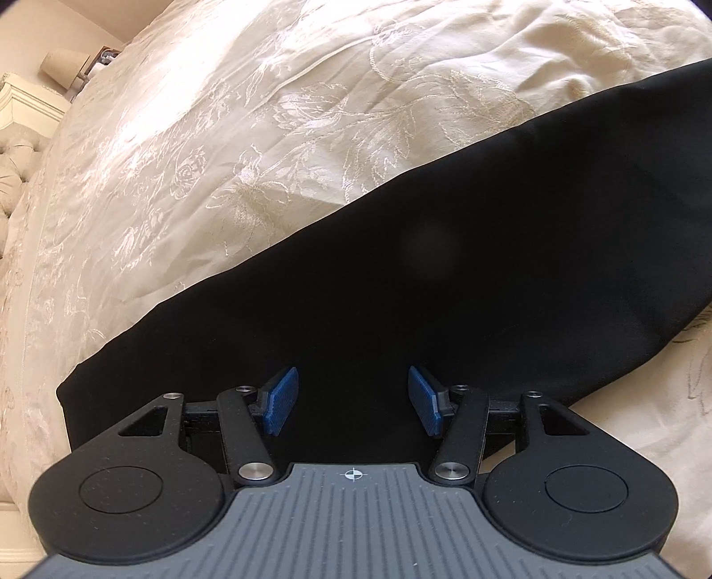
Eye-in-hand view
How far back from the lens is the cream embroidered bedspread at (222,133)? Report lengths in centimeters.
24.4 cm

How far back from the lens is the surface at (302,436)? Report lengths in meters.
0.147 m

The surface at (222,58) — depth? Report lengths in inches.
12.1 in

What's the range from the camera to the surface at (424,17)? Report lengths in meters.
0.181 m

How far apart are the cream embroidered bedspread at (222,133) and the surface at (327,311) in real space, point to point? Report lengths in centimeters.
19.9 cm

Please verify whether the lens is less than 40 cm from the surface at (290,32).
Yes

